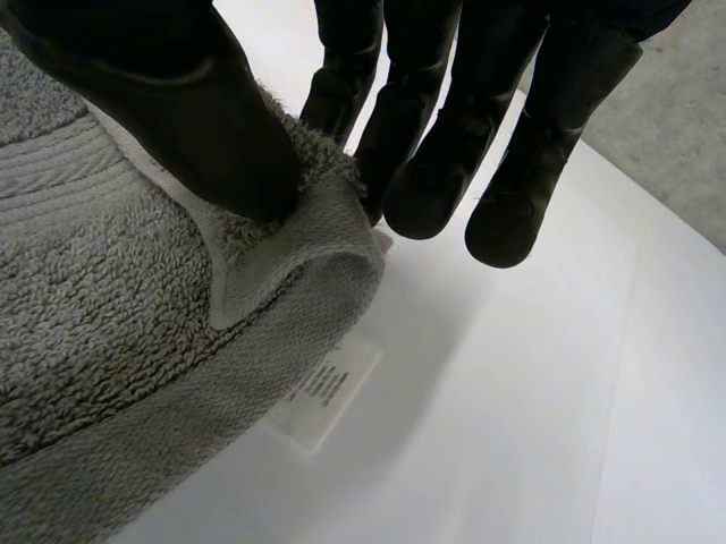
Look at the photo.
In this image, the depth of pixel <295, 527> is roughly 5 in.
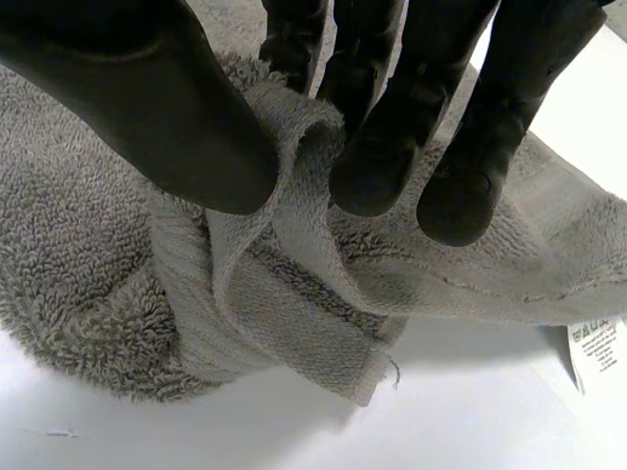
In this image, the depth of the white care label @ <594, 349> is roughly 9 in.
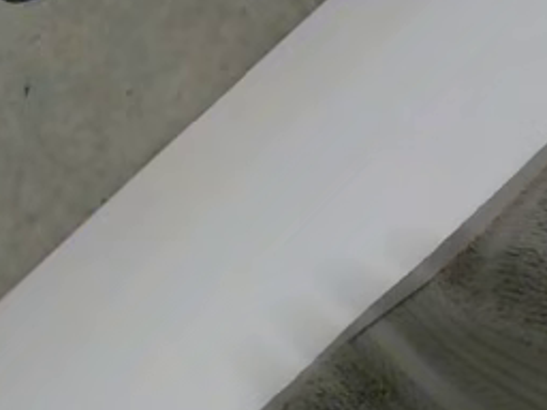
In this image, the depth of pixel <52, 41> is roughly 25 in.
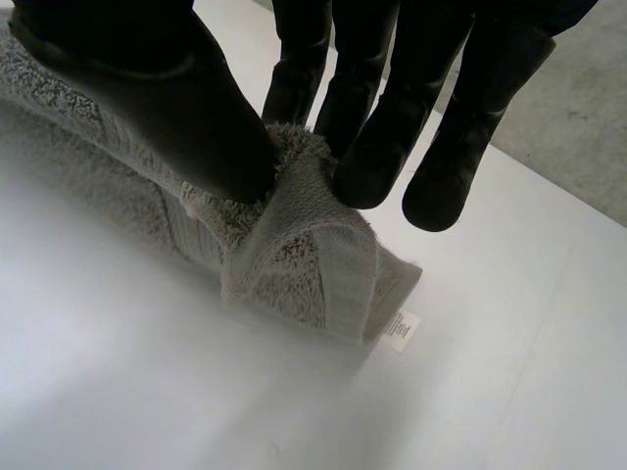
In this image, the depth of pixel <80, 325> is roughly 10 in.
